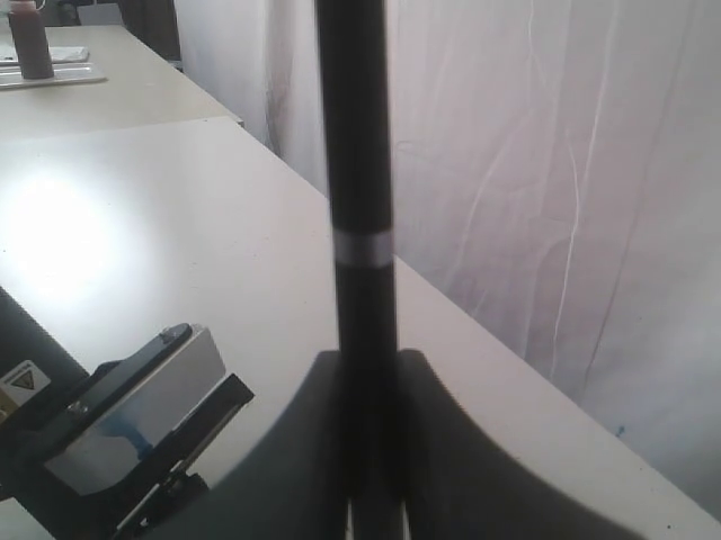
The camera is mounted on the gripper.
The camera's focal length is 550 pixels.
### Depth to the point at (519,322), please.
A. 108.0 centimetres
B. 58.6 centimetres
B

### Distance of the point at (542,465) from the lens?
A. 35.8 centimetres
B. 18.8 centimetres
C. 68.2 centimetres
A

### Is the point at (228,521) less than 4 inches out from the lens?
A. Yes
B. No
A

